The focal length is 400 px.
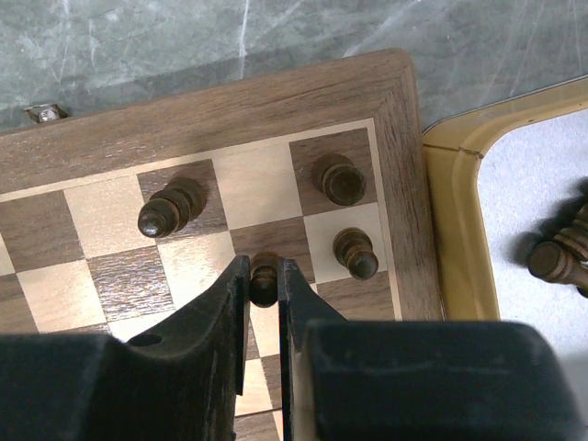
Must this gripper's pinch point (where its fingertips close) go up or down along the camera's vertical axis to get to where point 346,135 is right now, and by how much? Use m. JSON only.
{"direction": "up", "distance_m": 0.051}

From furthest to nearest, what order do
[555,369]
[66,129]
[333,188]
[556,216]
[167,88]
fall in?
1. [556,216]
2. [167,88]
3. [66,129]
4. [333,188]
5. [555,369]

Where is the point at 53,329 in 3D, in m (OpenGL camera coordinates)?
(-0.105, -0.047, -0.170)

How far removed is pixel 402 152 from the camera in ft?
0.520

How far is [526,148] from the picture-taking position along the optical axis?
18.3 cm

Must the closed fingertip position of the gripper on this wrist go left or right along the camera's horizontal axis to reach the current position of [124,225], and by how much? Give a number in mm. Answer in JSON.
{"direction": "left", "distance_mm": 59}

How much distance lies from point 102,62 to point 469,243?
16.5 centimetres

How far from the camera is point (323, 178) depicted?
132 millimetres

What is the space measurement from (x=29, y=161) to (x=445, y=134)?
16.4 cm

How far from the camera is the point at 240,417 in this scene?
18.4 centimetres

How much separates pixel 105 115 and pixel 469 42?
15.4cm

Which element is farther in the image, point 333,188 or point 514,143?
point 514,143

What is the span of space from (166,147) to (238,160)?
0.028 meters

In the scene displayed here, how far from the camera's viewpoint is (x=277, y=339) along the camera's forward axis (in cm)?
17.5

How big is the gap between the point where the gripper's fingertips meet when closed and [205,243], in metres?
0.031

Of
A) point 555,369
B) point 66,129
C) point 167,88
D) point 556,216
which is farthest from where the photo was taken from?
point 556,216

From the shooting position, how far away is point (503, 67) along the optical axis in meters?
0.177

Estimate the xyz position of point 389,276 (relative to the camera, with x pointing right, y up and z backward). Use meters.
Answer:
(0.040, -0.024, -0.171)

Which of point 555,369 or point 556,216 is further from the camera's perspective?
point 556,216

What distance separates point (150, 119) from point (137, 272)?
0.063 meters

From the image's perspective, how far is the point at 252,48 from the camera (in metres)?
0.169

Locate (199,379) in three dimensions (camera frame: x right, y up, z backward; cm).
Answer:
(-1.5, -2.5, -6.2)

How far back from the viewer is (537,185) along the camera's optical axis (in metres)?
0.188

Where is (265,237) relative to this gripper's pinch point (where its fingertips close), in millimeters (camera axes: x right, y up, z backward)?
(-2, 11, -15)

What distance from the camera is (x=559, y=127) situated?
0.182 meters

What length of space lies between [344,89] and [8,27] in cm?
14.3
